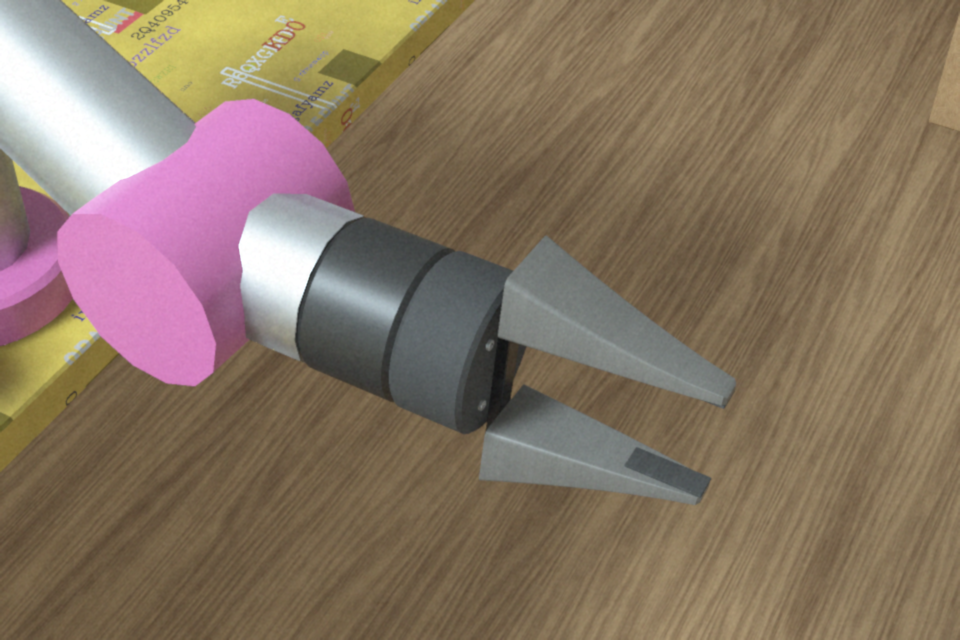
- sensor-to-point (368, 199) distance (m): 2.15
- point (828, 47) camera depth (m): 2.46
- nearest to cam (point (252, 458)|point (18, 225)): point (18, 225)
